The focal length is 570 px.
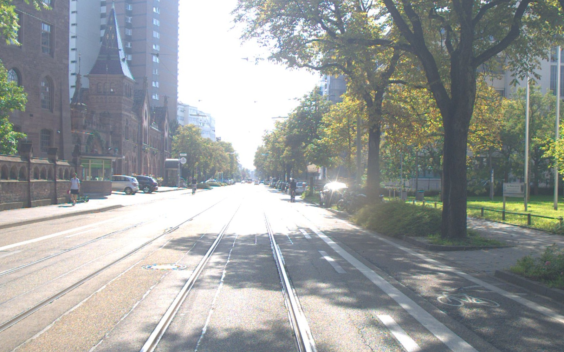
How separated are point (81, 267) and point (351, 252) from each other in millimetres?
5825

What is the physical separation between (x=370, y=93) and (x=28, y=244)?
58.0 feet

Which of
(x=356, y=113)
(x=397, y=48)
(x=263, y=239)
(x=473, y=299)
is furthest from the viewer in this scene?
(x=356, y=113)

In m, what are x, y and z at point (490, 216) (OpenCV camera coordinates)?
(8.77, 1.63, 23.67)

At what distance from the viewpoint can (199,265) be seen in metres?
10.6

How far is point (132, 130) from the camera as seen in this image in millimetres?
66243

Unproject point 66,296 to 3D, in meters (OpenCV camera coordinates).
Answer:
(-2.82, 1.51, 7.51)

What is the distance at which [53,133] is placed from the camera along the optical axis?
43.3 meters

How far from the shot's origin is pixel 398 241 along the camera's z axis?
53.0ft

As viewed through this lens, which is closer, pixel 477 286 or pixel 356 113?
pixel 477 286

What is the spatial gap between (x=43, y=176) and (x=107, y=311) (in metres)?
24.6

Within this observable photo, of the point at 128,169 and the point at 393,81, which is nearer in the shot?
the point at 393,81

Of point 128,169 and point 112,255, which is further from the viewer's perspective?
point 128,169

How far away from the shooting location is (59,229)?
18276mm

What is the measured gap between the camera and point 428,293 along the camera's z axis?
801cm

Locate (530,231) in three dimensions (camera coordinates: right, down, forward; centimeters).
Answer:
(825, 175, 1861)

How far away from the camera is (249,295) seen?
7772 millimetres

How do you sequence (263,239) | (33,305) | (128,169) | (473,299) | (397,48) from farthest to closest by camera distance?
(128,169)
(397,48)
(263,239)
(473,299)
(33,305)

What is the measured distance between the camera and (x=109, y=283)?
8408mm

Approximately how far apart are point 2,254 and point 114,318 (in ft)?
22.8

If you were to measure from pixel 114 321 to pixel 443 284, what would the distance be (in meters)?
5.12

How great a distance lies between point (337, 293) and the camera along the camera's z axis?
7.82 m

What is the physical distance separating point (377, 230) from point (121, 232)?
861 cm
